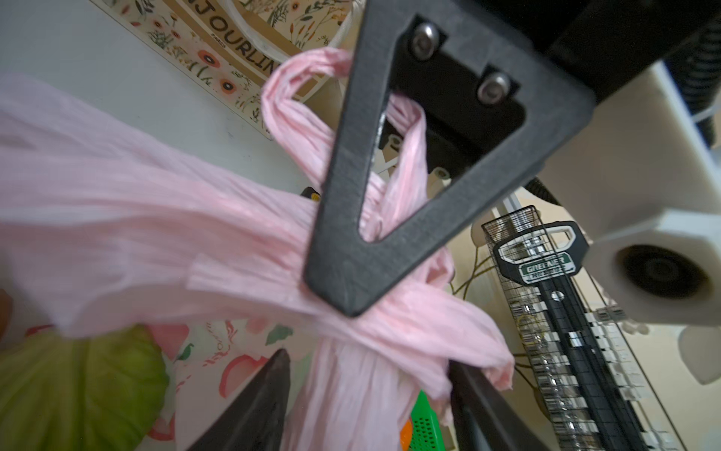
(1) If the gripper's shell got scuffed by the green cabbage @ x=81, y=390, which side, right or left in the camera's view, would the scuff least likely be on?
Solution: right
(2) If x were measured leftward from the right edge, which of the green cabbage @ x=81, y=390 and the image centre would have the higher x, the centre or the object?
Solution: the object
